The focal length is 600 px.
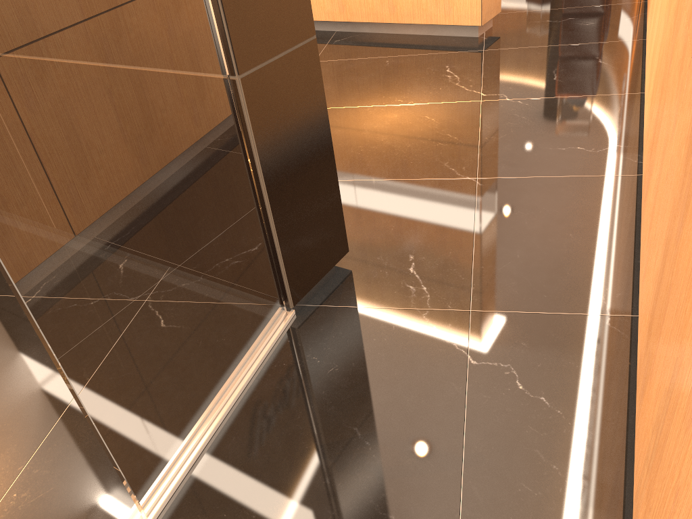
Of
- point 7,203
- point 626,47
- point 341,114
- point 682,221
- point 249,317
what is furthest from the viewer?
point 626,47

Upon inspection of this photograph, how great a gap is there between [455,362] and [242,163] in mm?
947

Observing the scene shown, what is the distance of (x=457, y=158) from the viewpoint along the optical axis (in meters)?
3.17

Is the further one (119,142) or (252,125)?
(252,125)

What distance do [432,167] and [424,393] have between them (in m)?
1.53

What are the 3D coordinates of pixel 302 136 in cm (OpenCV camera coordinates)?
(-15, -42, 205)

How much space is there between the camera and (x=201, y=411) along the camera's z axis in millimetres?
1823

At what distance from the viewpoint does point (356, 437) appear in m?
1.79

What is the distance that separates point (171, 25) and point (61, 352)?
83 centimetres

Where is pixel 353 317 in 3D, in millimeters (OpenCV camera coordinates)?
(27, 216, 2239)

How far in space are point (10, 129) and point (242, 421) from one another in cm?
113

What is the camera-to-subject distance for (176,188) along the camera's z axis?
158 cm

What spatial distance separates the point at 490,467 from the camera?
1.65 meters

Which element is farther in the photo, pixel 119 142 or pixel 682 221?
pixel 119 142

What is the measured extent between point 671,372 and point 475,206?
5.62 ft

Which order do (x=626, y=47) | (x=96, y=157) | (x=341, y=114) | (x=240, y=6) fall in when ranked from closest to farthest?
(x=96, y=157) → (x=240, y=6) → (x=341, y=114) → (x=626, y=47)

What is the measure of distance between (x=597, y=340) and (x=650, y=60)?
1.93 meters

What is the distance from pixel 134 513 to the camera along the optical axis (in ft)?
5.47

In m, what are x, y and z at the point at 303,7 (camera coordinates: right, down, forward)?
(-0.14, -0.80, 1.90)

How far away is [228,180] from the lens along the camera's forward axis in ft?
5.92

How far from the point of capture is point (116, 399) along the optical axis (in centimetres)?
147

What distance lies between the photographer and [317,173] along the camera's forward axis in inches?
85.7

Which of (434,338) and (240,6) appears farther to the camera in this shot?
(434,338)
